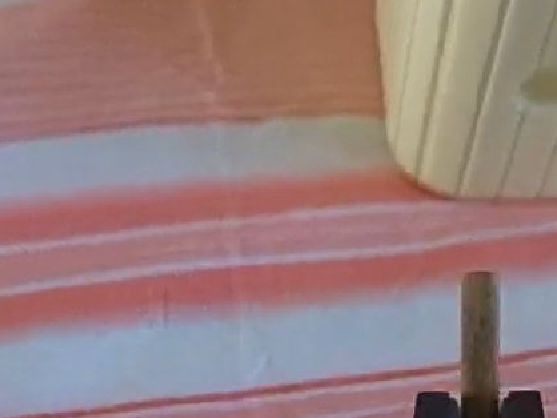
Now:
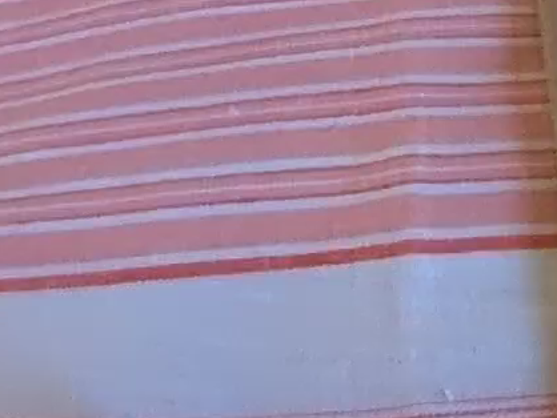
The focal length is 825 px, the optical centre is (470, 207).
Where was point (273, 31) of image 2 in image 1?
out of view
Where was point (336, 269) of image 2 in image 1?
out of view
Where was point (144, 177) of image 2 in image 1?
out of view
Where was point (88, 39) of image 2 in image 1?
out of view
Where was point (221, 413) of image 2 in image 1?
out of view
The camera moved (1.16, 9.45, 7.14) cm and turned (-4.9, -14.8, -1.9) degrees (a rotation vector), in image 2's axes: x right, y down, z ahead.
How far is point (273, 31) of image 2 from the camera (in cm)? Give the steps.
Same point in image 1: out of view, so can't triangulate
Depth by eye ≈ 15.9 cm
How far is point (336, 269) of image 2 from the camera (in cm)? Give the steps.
Same point in image 1: out of view, so can't triangulate
Depth by eye ≈ 13.0 cm
